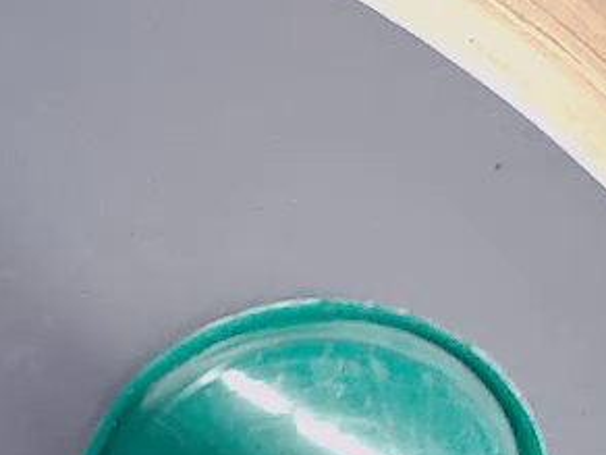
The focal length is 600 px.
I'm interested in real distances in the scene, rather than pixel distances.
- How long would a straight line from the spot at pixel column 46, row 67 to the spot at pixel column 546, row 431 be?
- 12.5 centimetres.
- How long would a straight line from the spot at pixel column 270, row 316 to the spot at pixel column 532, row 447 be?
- 5.4 centimetres.
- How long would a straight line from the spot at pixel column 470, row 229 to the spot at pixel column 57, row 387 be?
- 8.1 centimetres.
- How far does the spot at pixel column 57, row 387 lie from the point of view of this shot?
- 9.3 centimetres.
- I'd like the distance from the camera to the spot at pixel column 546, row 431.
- 9.9 centimetres.
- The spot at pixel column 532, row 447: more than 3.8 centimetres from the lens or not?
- Yes.
